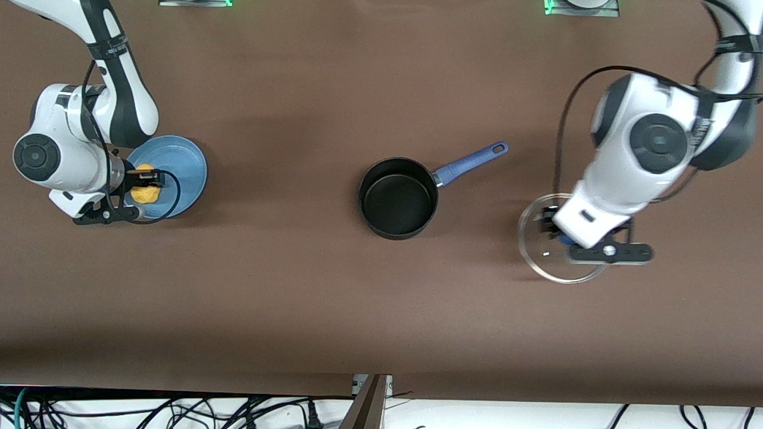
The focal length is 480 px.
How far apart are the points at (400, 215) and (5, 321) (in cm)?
86.5
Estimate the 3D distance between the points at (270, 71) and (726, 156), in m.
0.959
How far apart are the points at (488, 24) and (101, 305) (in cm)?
112.0
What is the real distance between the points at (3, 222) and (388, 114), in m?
0.908
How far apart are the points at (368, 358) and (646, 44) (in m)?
1.023
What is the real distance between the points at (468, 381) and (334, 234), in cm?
41.2
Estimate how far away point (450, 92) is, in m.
1.174
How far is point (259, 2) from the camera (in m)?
1.258
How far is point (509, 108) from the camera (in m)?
1.160
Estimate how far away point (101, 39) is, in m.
0.698
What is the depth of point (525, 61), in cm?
120.3
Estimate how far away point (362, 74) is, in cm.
118.9
